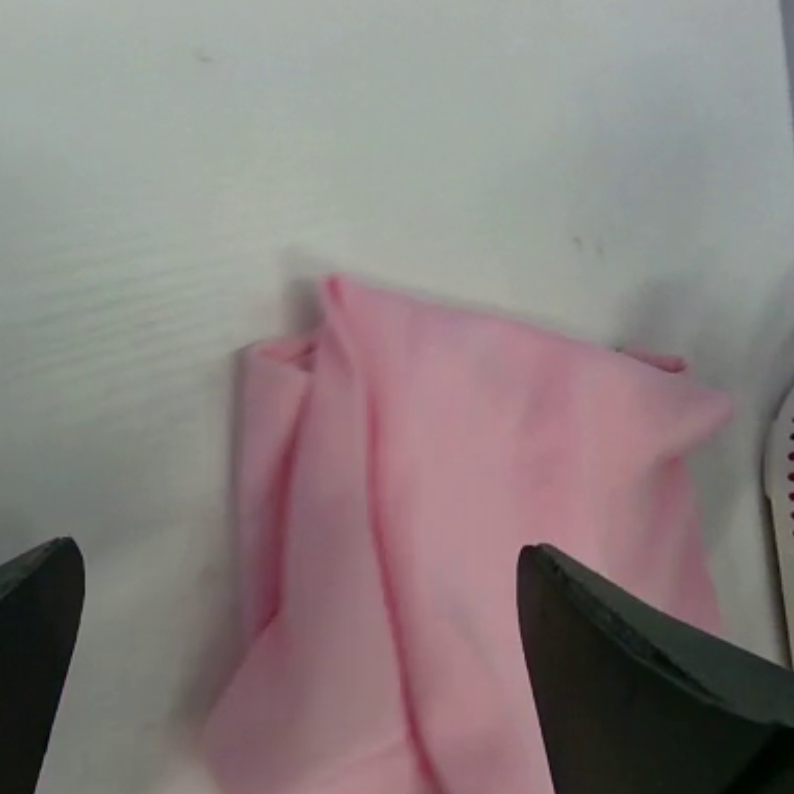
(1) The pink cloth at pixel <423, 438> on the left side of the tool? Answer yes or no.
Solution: no
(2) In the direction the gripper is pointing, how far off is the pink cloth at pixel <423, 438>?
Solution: around 7.3 cm
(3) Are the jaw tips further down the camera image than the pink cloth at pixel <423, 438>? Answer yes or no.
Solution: yes
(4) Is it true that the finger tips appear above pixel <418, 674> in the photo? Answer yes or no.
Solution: yes
